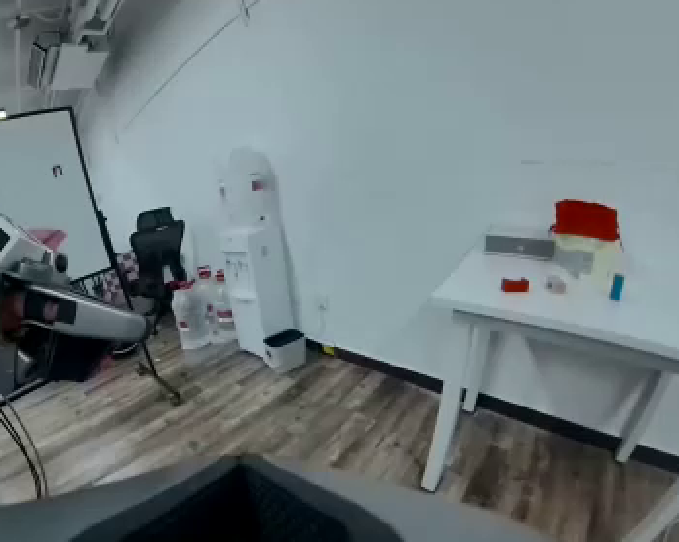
pixel (121, 379) z-depth - 1.56 m
depth at the toy blocks at pixel (514, 287) - 0.73 m
closest between pixel (94, 131) and pixel (301, 414) - pixel (301, 414)
camera-to-pixel (428, 285) distance - 1.37 m
camera-nearest of pixel (127, 468) and pixel (416, 390) - pixel (127, 468)
